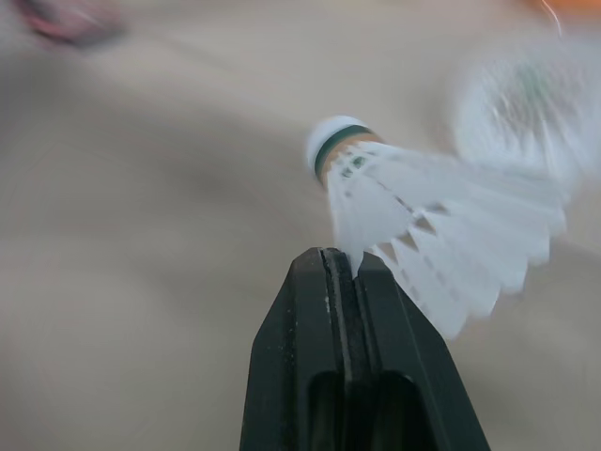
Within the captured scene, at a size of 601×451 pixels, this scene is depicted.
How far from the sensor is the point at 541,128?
0.163 meters

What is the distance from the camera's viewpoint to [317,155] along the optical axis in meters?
0.125

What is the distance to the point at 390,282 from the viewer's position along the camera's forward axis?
72mm

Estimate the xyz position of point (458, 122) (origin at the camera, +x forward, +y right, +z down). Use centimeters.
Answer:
(17.5, 7.4, -4.9)

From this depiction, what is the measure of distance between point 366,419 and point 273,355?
0.018 meters

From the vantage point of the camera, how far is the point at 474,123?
16.9cm

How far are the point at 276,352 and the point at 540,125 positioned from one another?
166mm

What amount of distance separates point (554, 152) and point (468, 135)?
35 millimetres

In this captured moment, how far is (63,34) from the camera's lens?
243mm

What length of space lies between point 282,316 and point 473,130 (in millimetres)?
142

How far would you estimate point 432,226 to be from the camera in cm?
12.3

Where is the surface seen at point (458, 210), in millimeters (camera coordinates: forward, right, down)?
(128, 54, -5)

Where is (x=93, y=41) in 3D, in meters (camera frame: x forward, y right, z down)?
(0.254, -0.146, -0.129)

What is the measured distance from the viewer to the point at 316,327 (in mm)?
62

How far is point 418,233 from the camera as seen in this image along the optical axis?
0.398ft

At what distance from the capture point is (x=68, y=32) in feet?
0.798
